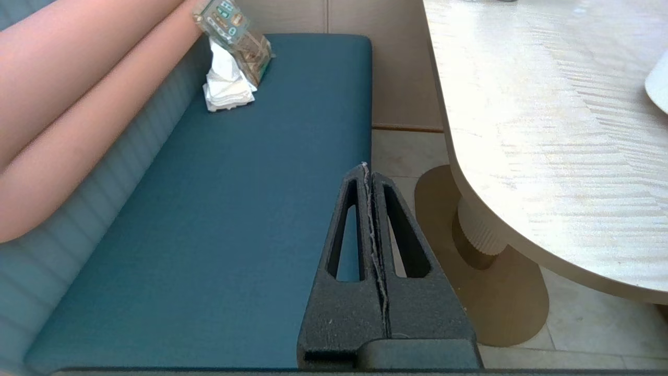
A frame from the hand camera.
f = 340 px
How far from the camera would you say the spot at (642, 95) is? about 18.4 inches
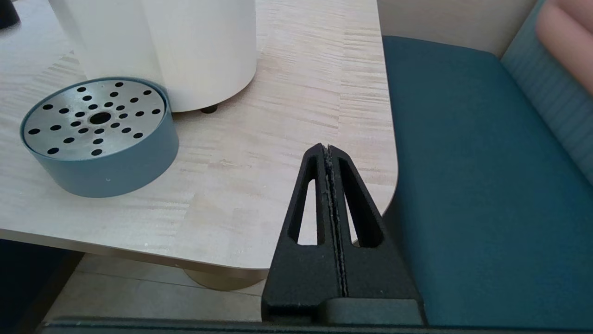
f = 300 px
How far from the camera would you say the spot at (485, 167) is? about 28.0 inches
